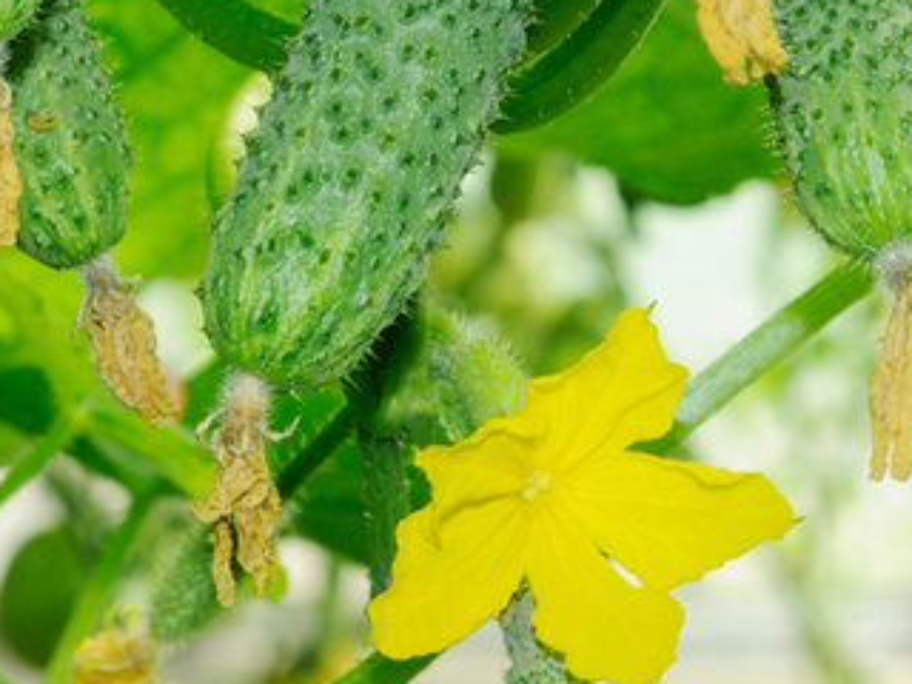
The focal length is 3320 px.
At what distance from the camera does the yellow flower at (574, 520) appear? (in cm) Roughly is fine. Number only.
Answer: 42
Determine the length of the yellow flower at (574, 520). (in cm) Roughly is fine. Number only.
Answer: 5
